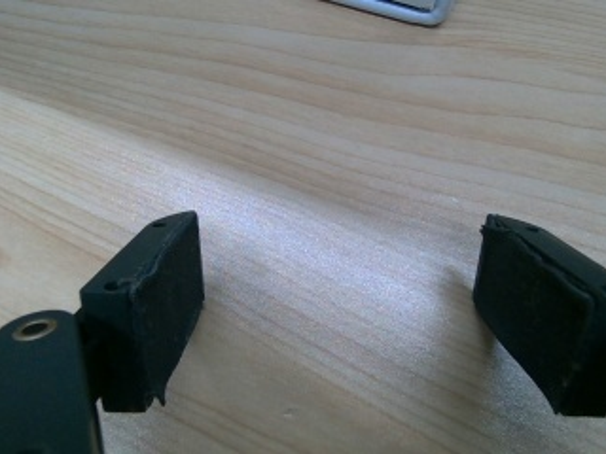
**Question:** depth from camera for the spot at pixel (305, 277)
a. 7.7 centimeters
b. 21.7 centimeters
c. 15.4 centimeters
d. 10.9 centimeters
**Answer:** d.

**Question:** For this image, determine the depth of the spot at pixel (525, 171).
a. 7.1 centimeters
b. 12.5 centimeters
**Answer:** b.

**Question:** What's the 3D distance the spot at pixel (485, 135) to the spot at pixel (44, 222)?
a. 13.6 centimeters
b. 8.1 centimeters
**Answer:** a.

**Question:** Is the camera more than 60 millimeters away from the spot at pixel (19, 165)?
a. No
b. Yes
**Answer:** b.

